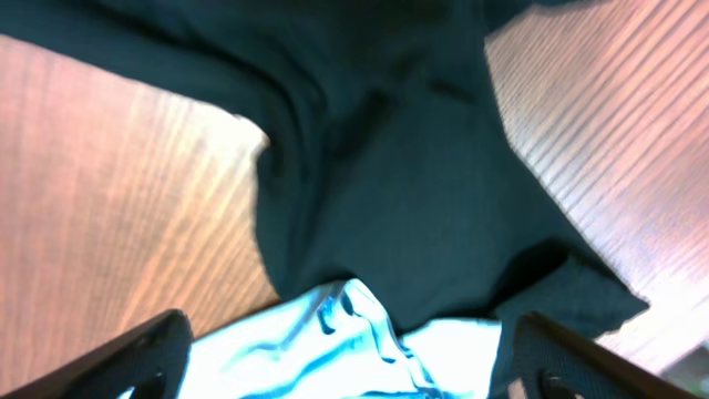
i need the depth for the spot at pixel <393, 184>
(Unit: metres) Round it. approximately 0.21 metres
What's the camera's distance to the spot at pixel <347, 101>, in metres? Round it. approximately 0.18 metres
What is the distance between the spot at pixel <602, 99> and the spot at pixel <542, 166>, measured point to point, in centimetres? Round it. approximately 5 centimetres
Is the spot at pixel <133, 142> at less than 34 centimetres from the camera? yes
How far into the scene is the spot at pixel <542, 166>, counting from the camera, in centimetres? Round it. approximately 21 centimetres
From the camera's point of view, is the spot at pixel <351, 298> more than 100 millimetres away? yes
